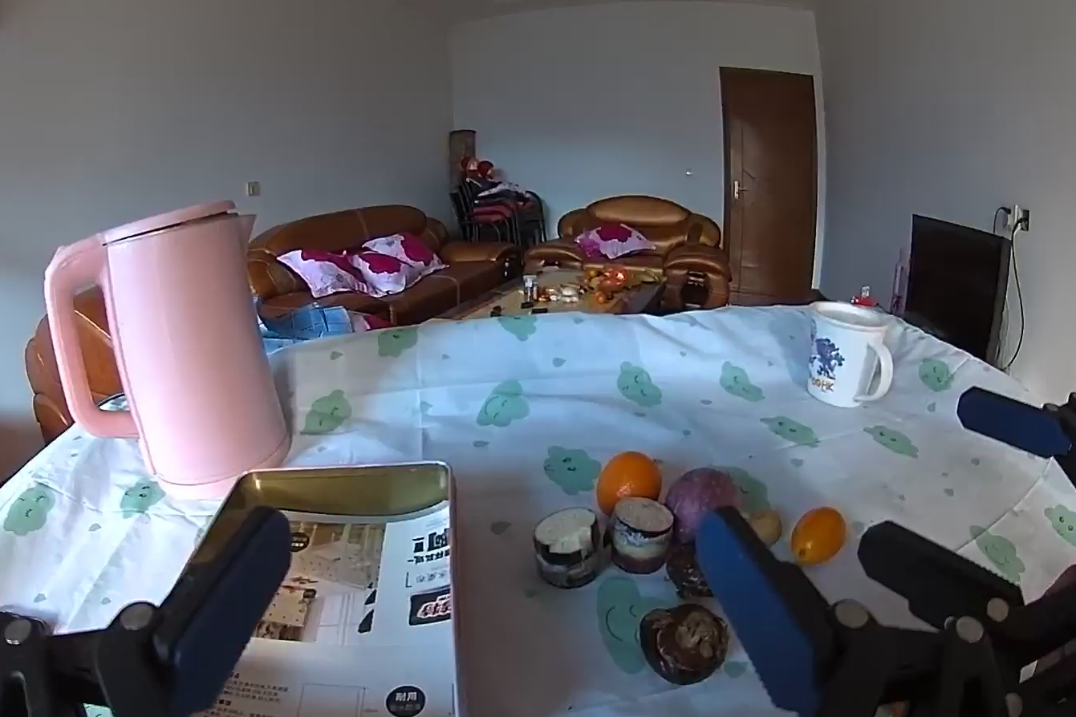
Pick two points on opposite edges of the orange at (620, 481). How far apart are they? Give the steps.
Actual size ≈ 4.2 cm
Endpoints: (596, 489), (658, 469)
Size in the image = sqrt((658 - 596)^2 + (489 - 469)^2) = 65 px
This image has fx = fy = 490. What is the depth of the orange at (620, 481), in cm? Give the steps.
Depth = focal length * actual size / size in the image = 490 * 4.2 / 65 = 31.7 cm
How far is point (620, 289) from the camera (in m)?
2.197
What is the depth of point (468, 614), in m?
0.246
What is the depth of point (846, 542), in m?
0.253
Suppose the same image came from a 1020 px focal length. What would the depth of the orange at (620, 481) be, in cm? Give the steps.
Depth = focal length * actual size / size in the image = 1020 * 4.2 / 65 = 65.9 cm
